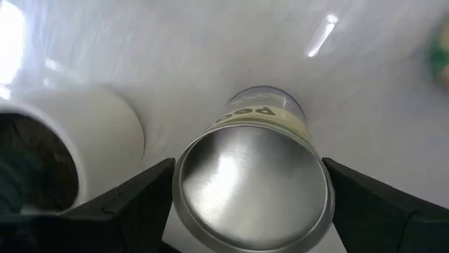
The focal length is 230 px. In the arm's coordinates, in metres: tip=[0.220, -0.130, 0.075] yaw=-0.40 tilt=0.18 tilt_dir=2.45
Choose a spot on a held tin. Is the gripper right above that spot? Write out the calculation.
Held tin: at (254, 186)
Going straight down, the gripper lands at: (247, 168)
Error right in the picture ≈ 0.004 m
Error up in the picture ≈ -0.003 m
Picture right, in the arm's axes = (cos(yaw), sin(yaw)) = (cos(-0.40), sin(-0.40)) = (0.921, -0.389)
Picture up, in the arm's axes = (-sin(yaw), cos(yaw)) = (0.389, 0.921)
Move = error right · picture right + error up · picture up = 0.004 · (0.921, -0.389) + (-0.003) · (0.389, 0.921) = (0.003, -0.004) m
Target = tip + move = (0.220, -0.130) + (0.003, -0.004) = (0.223, -0.134) m
Length of the move = √(0.003² + (-0.004)²) = 0.005 m
Lined up (within 0.02 m)? 0.005 < 0.02, so yes
